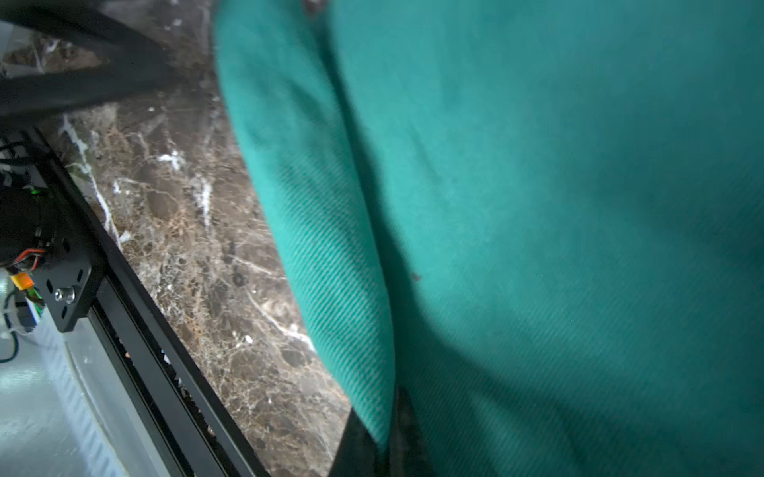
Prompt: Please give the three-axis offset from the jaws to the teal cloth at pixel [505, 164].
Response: Right 42 mm, up 69 mm and forward 30 mm.

